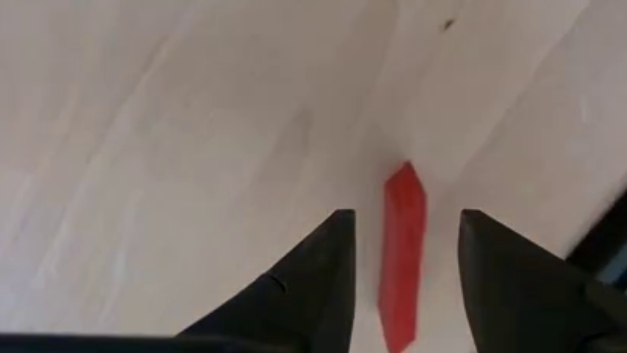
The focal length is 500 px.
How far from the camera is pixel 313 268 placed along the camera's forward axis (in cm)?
7.6

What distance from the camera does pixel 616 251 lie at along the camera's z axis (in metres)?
0.147

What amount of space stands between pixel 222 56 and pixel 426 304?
9.5cm

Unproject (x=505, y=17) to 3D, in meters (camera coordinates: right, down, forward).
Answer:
(0.048, -0.040, 0.121)

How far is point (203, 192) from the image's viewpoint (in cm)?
13.6

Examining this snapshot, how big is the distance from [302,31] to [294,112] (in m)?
0.020

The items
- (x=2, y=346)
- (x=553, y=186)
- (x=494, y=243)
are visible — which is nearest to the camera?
(x=2, y=346)

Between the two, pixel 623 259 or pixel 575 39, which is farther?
pixel 623 259

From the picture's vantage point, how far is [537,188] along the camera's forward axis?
0.140 metres

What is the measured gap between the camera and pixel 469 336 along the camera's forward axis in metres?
0.162

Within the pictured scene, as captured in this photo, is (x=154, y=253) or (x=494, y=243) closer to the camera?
(x=494, y=243)

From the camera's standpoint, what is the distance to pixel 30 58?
120 mm

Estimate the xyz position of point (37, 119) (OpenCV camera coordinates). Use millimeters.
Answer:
(-67, -14, 126)

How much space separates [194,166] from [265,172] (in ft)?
0.060

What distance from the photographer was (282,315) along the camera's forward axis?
63mm

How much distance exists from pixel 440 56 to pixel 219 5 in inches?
2.20

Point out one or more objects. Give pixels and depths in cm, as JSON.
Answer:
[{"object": "small red strip", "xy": [400, 254], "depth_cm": 13.6}]

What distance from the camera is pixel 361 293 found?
0.152 m
